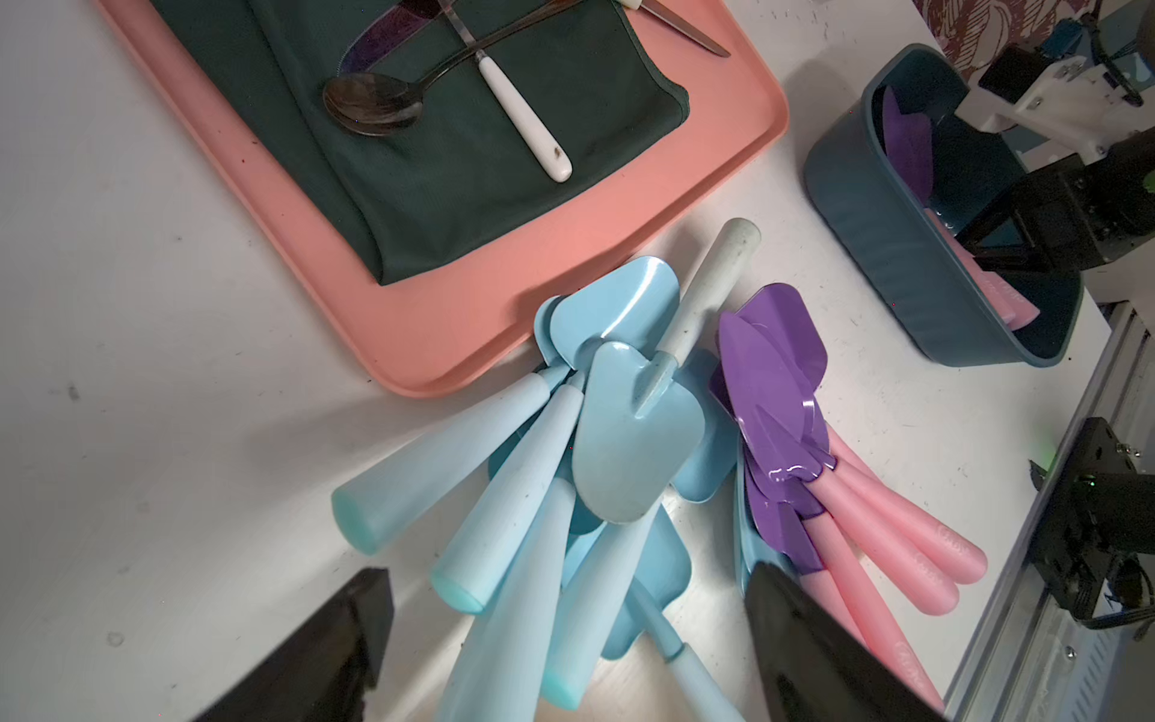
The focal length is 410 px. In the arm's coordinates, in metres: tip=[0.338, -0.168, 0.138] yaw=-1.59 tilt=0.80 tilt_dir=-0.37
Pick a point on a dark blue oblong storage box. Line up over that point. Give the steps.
Dark blue oblong storage box: pixel (868, 206)
Going straight down, the gripper lands at: (510, 538)
Gap right in the image ≈ 0.265 m
Gap up in the image ≈ 0.202 m
Image right, in the arm's axes = (cos(yaw), sin(yaw)) = (cos(-1.59), sin(-1.59)) = (-0.019, -1.000)
Image up, in the arm's axes = (-sin(yaw), cos(yaw)) = (1.000, -0.019)
Move = gap right × image right + gap up × image up = 0.265 × (-0.019, -1.000) + 0.202 × (1.000, -0.019) = (0.197, -0.269) m
New position = tip + move = (0.338, -0.168) + (0.197, -0.269) = (0.535, -0.437) m
Length of the move = √(0.197² + (-0.269)²) = 0.333 m
Already lined up (within 0.02 m)? 0.333 ≥ 0.02, so no
